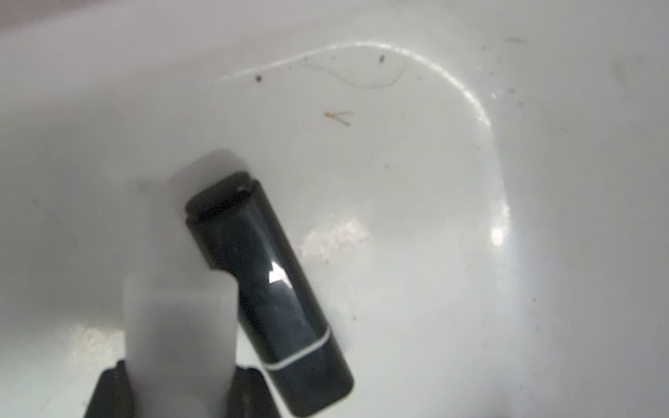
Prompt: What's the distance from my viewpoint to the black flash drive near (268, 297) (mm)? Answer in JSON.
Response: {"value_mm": 107}

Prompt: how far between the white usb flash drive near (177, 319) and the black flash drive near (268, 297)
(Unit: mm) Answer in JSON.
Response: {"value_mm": 25}

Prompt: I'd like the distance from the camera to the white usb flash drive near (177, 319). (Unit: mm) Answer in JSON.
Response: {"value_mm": 86}

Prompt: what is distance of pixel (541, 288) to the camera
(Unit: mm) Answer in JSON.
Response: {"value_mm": 142}

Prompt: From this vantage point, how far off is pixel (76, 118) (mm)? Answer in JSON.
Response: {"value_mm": 86}

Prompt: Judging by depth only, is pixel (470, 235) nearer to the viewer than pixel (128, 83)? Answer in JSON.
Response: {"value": false}

